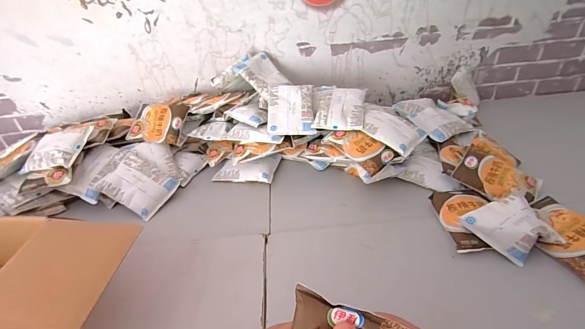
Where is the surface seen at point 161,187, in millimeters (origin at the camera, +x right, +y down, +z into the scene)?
(-255, 44, 595)

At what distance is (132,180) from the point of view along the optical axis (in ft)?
1.941

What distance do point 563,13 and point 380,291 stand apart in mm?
782

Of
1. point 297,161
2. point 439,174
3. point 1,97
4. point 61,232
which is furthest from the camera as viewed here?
point 1,97

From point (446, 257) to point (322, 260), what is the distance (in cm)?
18.4

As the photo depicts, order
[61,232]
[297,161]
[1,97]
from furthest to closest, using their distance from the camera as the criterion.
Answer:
[1,97], [297,161], [61,232]

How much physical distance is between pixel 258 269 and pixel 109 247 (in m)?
0.200

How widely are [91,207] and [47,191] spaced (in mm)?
89

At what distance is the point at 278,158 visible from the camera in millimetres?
674

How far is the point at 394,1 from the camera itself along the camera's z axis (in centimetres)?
68.3

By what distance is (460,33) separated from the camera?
73.3cm

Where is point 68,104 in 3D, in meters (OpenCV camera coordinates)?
(-0.566, -0.152, 0.773)

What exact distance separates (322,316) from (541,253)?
1.188 ft

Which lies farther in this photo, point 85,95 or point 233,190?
point 85,95

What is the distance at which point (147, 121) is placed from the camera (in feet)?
2.209

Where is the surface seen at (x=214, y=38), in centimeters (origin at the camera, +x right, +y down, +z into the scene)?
(-17.9, -29.0, 70.5)

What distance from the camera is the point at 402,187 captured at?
1.859 feet

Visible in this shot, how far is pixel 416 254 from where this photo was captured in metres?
0.456

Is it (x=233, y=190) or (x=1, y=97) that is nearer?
(x=233, y=190)

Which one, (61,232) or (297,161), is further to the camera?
(297,161)

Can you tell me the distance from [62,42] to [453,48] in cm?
91.4

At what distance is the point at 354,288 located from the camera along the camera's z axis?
43.4 centimetres

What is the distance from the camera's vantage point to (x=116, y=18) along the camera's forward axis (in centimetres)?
66.3
